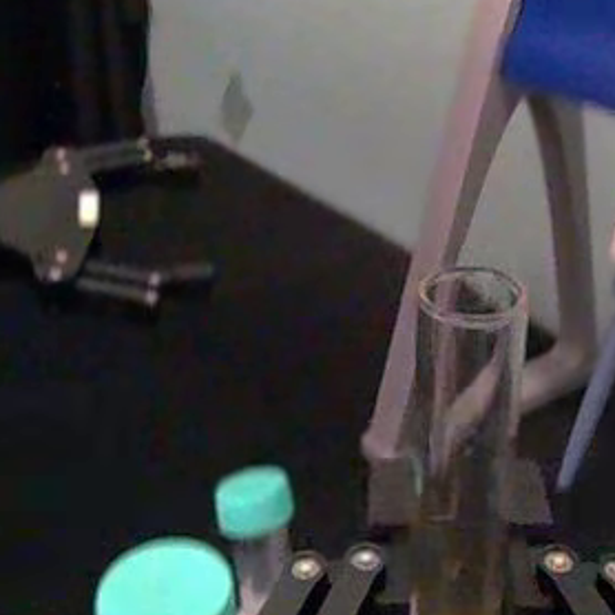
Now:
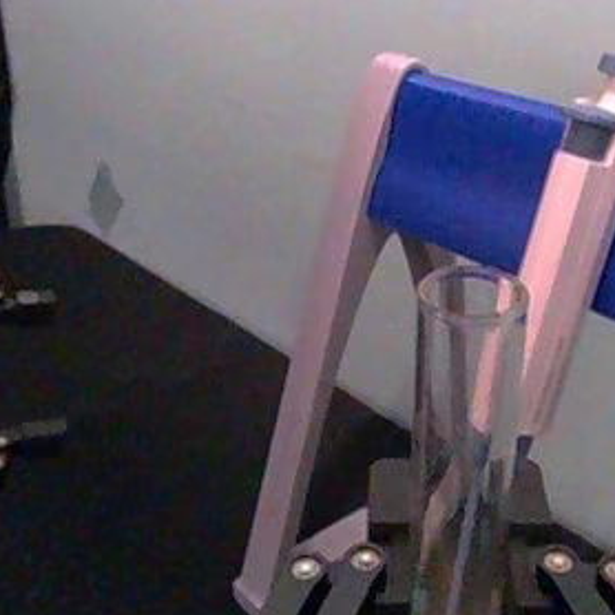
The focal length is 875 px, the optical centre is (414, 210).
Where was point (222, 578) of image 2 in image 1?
[351, 437]
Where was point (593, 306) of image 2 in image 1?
out of view
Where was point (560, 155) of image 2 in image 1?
out of view
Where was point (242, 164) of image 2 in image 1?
[369, 65]
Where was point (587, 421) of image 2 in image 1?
out of view
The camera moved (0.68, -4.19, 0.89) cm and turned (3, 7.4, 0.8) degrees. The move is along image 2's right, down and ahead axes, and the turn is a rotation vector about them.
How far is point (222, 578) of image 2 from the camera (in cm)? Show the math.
In image 1: (351, 437)
Lens distortion: small
Without the rotation = (351, 437) rotated by (-3, -7.4, -0.8) degrees = (237, 493)
Shift in y = 493 - 578 = -85 px
Pixels from centre = 493 - 210 = 283 px
Depth = (focal length * move down - pixels from centre * move ahead) / shift = (875 * (-4.19) - 283 * 0.89) / (-85) = (-3666.25 - 251.87) / (-85) = -3918.12 / (-85) = 46.1 cm
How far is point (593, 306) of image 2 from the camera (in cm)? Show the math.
In image 1: out of view, so can't triangulate
Estimated depth: about 31.3 cm
